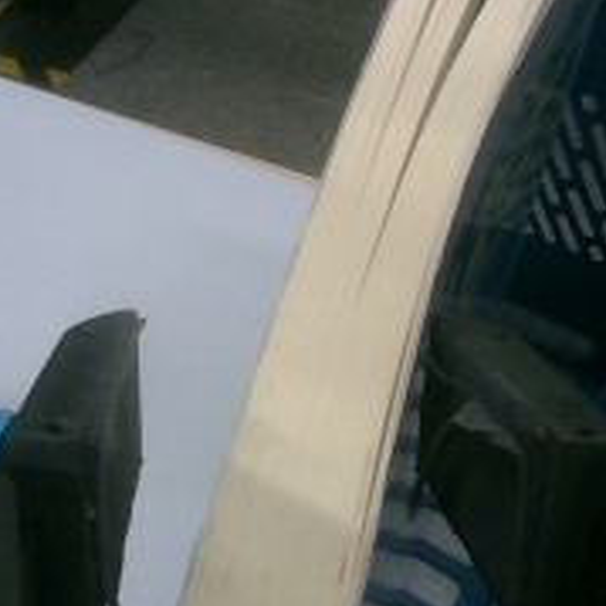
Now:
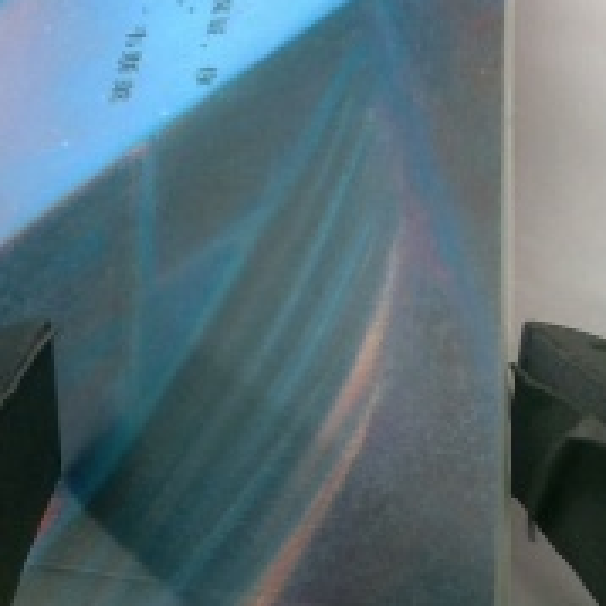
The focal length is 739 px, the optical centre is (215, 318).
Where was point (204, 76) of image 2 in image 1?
out of view
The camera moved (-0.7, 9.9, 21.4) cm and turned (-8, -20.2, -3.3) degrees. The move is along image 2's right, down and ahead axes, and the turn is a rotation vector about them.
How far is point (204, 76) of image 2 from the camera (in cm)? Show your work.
Same point in image 1: out of view, so can't triangulate
Depth by eye: about 15.0 cm
